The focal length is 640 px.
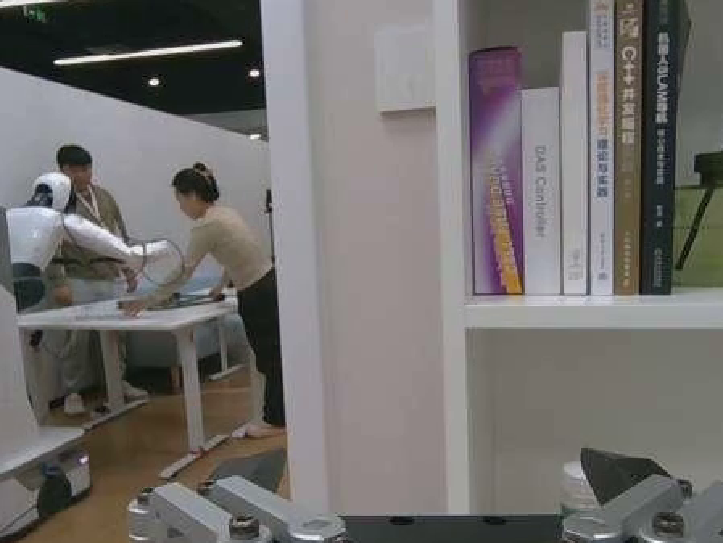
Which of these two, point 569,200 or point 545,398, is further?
point 545,398

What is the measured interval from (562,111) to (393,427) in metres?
0.438

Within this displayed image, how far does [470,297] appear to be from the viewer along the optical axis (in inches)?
20.89

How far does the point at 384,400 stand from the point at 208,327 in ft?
13.829

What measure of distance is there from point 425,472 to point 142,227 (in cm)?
448.4

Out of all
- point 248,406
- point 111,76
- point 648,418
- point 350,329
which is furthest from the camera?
point 111,76

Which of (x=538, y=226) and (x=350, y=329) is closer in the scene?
(x=538, y=226)

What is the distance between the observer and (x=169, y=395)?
4.313 m

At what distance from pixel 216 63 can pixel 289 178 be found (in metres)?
5.881

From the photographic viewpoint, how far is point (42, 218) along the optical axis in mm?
2720

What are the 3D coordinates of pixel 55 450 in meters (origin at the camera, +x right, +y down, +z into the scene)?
(-1.232, 0.724, 2.590)

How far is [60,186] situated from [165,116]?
8.301ft

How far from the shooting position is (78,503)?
270.4 centimetres

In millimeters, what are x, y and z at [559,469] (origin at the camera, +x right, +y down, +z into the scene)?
(233, 233, 719)

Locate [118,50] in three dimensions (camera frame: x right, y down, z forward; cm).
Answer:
(-231.9, -210.7, 637.1)

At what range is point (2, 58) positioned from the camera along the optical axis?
6211mm

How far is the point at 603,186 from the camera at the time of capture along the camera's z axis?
1.659 feet

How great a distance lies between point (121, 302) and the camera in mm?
3146

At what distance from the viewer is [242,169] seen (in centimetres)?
619.7

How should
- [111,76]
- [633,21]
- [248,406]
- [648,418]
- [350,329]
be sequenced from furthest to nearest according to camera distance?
[111,76] → [248,406] → [350,329] → [648,418] → [633,21]

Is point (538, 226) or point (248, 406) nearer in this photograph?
point (538, 226)

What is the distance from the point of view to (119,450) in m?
3.327

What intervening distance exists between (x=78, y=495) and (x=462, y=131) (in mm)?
2780
